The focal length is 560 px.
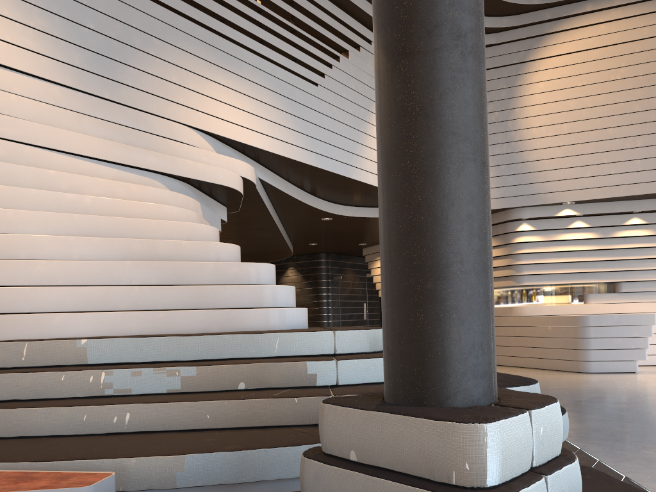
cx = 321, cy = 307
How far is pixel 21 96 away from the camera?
421 centimetres

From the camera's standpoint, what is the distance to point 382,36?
1.87m

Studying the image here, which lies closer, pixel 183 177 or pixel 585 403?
pixel 183 177

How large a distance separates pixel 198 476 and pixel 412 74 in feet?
6.53

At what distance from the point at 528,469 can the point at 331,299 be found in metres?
13.4

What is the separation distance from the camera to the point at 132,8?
4.97 meters

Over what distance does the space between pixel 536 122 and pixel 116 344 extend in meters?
7.98

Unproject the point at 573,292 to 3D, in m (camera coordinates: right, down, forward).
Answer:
(4.50, -0.26, 10.10)

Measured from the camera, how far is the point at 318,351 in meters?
3.81

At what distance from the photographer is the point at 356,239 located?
12.6m

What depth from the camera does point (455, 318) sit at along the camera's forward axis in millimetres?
1744

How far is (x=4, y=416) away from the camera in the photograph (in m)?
3.12

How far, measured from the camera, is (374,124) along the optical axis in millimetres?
8264

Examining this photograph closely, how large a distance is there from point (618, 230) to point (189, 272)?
308 inches

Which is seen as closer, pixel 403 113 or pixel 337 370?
pixel 403 113

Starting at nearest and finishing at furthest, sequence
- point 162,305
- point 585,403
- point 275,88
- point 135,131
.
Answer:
1. point 162,305
2. point 135,131
3. point 585,403
4. point 275,88

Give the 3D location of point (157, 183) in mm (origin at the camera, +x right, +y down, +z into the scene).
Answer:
(-1473, -1113, 5089)

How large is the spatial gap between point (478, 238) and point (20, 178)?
3565 millimetres

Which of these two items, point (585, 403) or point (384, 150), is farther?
point (585, 403)

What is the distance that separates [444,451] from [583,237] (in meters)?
8.97

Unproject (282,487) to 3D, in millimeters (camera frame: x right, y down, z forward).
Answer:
(-194, 907, 2845)

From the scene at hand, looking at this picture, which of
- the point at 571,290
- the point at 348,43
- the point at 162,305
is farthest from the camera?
the point at 571,290

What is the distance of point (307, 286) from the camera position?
15165 mm
